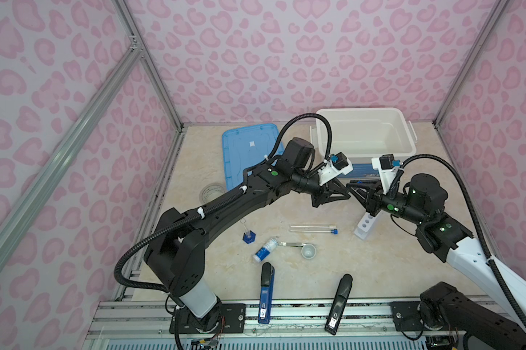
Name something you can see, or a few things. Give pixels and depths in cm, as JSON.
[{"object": "blue hexagonal cap needle", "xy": [248, 237], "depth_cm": 88.9}, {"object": "aluminium diagonal frame bar", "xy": [124, 69], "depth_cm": 84.0}, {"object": "small white round cup", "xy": [308, 251], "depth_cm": 85.5}, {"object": "blue black stapler", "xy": [267, 281], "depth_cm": 76.7}]
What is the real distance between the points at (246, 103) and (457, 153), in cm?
92.2
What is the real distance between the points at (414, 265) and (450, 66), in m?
0.748
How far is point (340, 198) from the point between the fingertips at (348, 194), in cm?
2.7
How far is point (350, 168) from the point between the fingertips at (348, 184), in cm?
8.0
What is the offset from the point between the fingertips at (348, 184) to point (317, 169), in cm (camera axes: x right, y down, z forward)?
-9.0, -4.6, -8.3
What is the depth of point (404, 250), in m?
0.874
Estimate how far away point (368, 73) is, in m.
1.075
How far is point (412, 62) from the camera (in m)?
1.042
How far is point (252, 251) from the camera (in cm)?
86.3
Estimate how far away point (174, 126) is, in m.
1.234
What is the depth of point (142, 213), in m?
0.997
